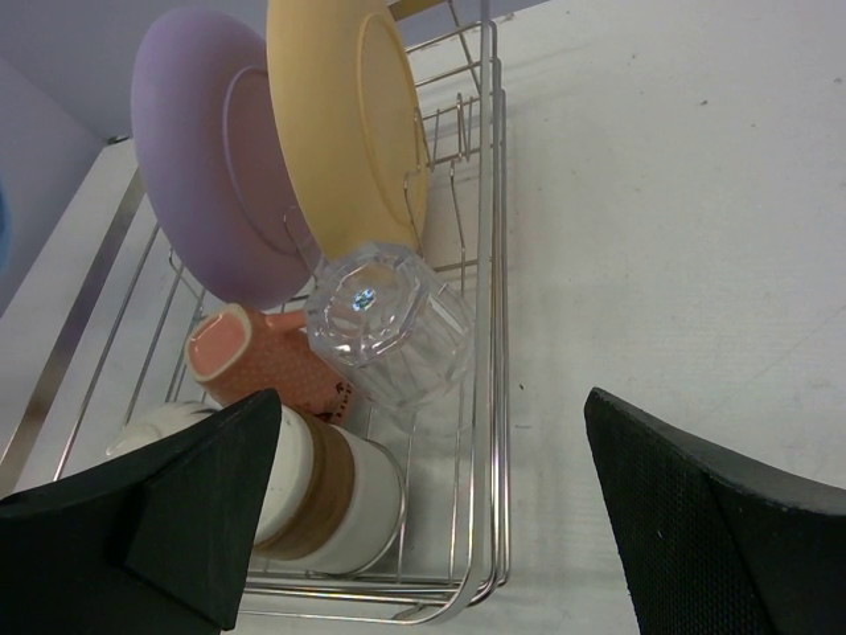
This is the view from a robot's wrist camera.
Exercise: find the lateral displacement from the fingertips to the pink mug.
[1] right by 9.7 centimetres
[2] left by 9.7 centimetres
2
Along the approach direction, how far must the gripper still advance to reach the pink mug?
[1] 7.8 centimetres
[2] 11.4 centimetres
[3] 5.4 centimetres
1
